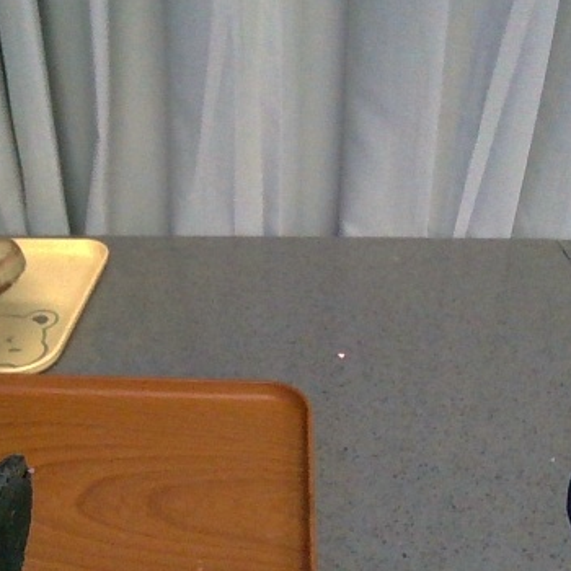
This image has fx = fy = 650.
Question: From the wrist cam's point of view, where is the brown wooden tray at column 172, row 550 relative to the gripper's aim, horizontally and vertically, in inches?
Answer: 2.0 in to the left, then 9.0 in down.

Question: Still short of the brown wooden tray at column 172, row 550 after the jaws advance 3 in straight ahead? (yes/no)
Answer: Yes.

